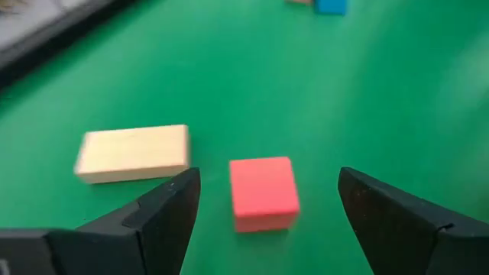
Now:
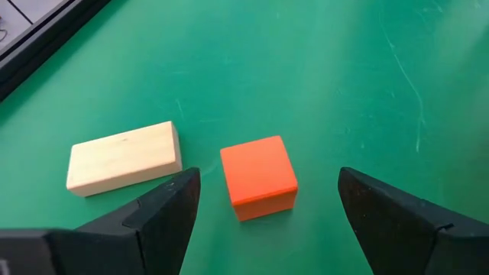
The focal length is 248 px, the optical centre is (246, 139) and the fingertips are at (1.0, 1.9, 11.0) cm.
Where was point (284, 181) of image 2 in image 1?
[287, 201]
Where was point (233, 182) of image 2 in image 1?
[238, 195]
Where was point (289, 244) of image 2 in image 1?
[285, 261]
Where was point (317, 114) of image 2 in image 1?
[325, 141]
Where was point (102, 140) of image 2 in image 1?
[116, 132]
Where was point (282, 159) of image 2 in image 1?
[287, 180]
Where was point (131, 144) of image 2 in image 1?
[144, 141]
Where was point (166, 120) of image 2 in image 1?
[178, 122]
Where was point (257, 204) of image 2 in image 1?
[259, 219]
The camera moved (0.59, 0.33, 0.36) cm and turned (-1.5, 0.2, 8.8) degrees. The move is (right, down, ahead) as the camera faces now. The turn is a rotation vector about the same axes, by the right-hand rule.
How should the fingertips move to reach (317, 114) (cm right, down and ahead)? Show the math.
In image 1: (325, 141)
Lens distortion: small
Corrected for the turn = (325, 141) rotated by (1.5, -0.2, -8.8) degrees = (323, 122)
Shift in y = 122 - 114 = 8 px, too small to triangulate
Depth by eye ≈ 16.3 cm
Right of the camera = (x - centre x) × depth / focal length = (317 - 246) × 16.3 / 248 = 4.7 cm
Down from the camera = (y - centre y) × depth / focal length = (114 - 139) × 16.3 / 248 = -1.6 cm
From the fingertips = (right, down, depth) - fingertips = (4.7, -1.6, 16.3) - (1.0, 1.9, 11.0) = (3.7, -3.5, 5.3) cm
Is that point where the fingertips would close? no
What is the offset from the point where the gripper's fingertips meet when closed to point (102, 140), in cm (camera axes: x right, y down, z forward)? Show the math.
In image 1: (116, 132)
Lens distortion: small
Corrected for the turn = (116, 132) rotated by (1.5, -0.2, -8.8) degrees = (115, 146)
Shift in x = 115 - 102 = 13 px
Pixels from centre = 115 - 246 = -131 px
Depth = (focal length × move right - pixels from centre × move ahead) / shift = (248 × 0.59 - (-131) × 0.36) / 13 = (146.32 - (-47.16)) / 13 = 193.48 / 13 = 14.9 cm
Right of the camera = (x - centre x) × depth / focal length = (102 - 246) × 14.9 / 248 = -8.7 cm
Down from the camera = (y - centre y) × depth / focal length = (140 - 139) × 14.9 / 248 = 0.1 cm
From the fingertips = (right, down, depth) - fingertips = (-8.7, 0.1, 14.9) - (1.0, 1.9, 11.0) = (-9.7, -1.8, 3.9) cm
Is that point where the fingertips would close? no
